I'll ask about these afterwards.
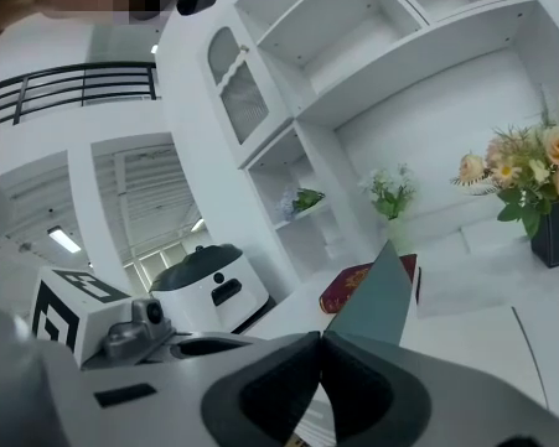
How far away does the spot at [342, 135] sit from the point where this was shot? Approx. 65.1 centimeters
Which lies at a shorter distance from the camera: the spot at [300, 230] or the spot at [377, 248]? The spot at [377, 248]
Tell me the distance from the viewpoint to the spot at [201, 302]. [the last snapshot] Approx. 81.1 centimeters
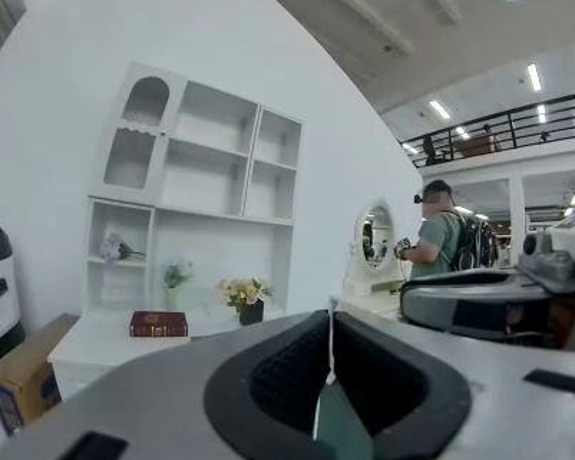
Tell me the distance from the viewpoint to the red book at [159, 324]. Approx. 80.6 centimeters
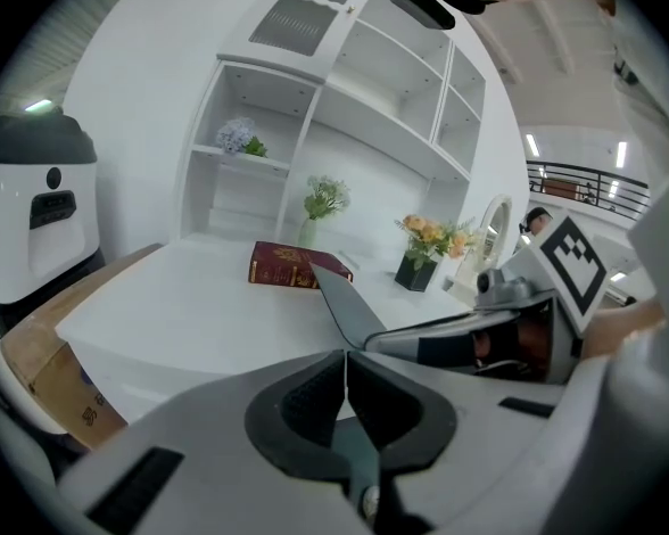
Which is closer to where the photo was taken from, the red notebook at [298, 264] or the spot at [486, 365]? The spot at [486, 365]
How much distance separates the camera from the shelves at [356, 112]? Approx. 42.4 centimeters
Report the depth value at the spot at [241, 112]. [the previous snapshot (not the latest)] Approx. 119.3 centimeters
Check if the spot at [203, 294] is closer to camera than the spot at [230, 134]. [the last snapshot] Yes
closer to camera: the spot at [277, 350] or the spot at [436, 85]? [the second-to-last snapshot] The spot at [277, 350]
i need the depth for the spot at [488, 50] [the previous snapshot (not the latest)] Approx. 248.0 centimeters
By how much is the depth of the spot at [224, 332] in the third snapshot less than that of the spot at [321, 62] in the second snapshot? 139.4 centimeters
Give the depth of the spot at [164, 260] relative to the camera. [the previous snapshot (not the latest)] Approx. 114.6 centimeters
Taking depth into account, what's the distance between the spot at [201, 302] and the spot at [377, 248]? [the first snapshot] Approx. 78.8 centimeters
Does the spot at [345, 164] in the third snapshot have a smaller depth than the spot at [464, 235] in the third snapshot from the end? No
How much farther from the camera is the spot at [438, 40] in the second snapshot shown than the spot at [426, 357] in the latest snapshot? 329.4 centimeters
